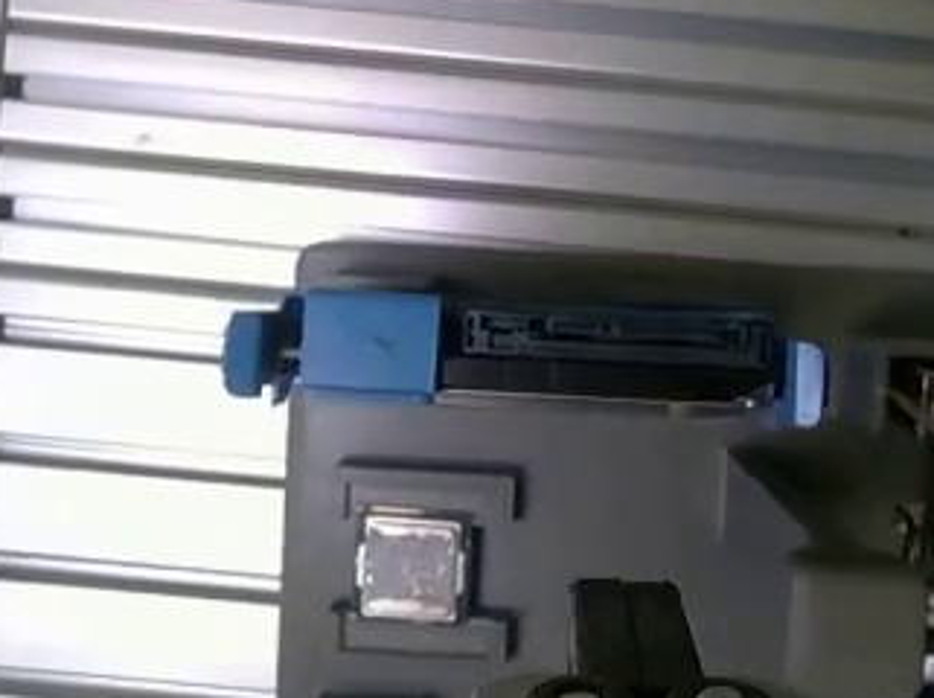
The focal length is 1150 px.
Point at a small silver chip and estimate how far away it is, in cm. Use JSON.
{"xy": [414, 554], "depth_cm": 36.3}
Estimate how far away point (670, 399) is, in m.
0.226
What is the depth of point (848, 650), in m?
0.240
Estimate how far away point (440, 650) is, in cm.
36.8
